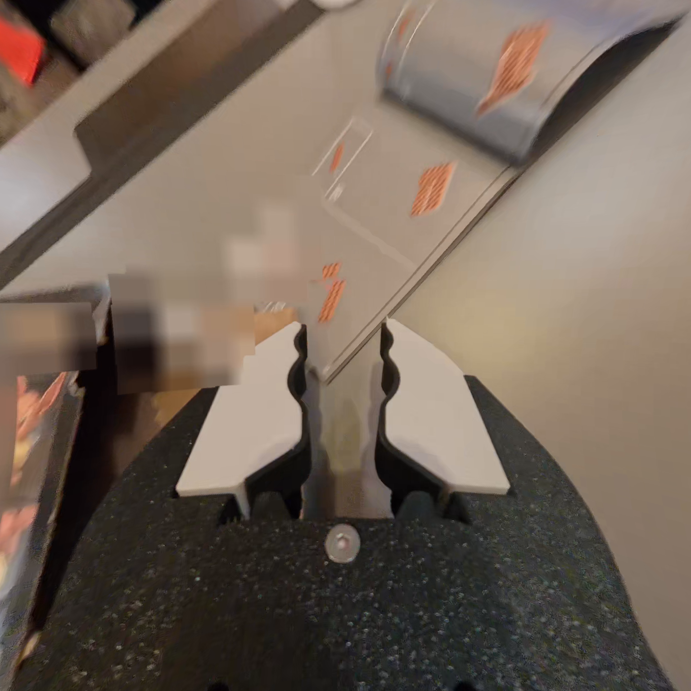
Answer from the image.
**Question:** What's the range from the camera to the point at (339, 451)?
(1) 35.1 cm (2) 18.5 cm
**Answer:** 2

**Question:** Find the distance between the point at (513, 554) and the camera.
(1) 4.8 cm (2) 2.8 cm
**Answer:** 1

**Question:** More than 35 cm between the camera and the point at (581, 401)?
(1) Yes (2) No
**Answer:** 2

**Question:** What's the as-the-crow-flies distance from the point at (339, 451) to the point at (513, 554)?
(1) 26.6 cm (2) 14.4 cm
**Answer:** 2

